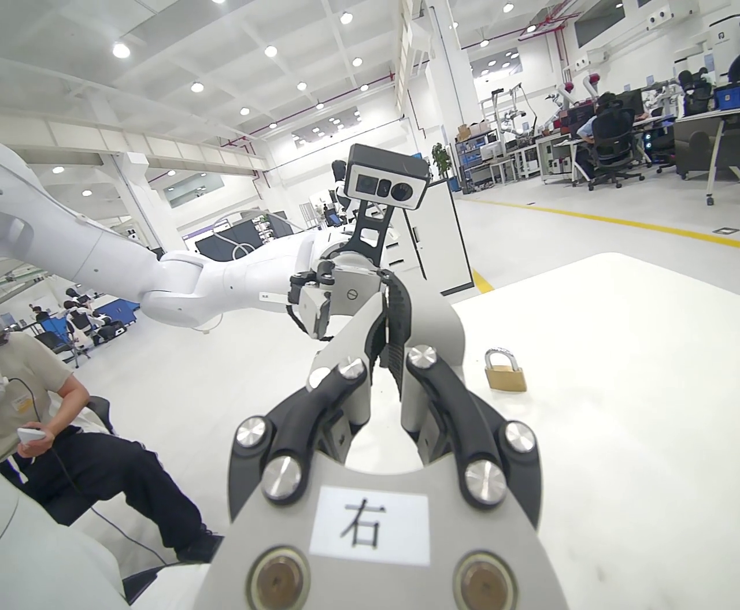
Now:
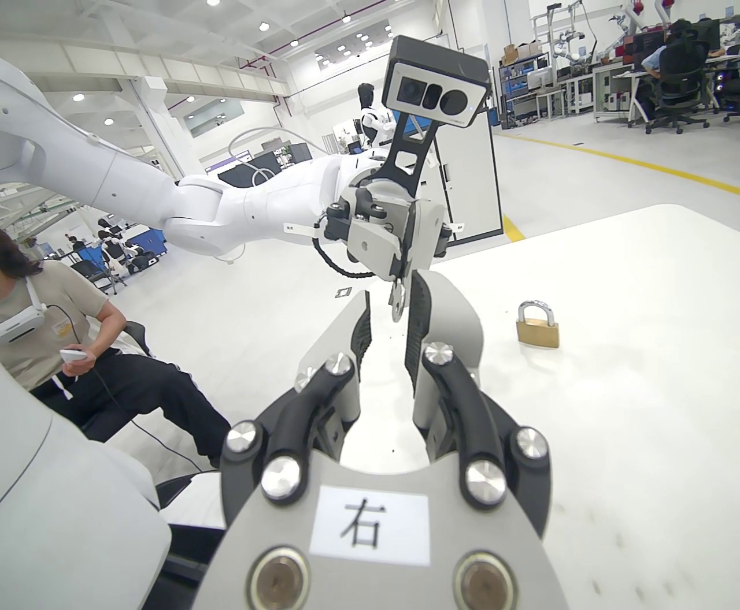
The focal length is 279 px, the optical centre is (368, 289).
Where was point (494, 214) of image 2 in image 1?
[463, 269]
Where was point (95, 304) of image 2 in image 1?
[58, 378]
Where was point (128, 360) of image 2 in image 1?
[89, 439]
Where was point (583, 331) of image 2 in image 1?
[545, 375]
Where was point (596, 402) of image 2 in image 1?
[564, 443]
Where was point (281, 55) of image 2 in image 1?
[261, 136]
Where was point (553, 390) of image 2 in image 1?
hidden
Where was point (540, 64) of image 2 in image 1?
[490, 139]
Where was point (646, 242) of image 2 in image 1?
[591, 289]
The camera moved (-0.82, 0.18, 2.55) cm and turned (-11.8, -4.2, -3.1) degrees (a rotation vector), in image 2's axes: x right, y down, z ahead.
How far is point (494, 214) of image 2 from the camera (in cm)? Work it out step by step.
Match in image 1: (463, 269)
Lens distortion: small
Without the rotation = (463, 269) rotated by (11.8, 4.2, 3.1) degrees = (493, 214)
Shift in x = 493 - 494 = -1 px, too small to triangulate
Depth ≈ 208.7 cm
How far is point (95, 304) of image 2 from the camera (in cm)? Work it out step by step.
Match in image 1: (58, 378)
Lens distortion: too large to triangulate
Depth ≈ 105.8 cm
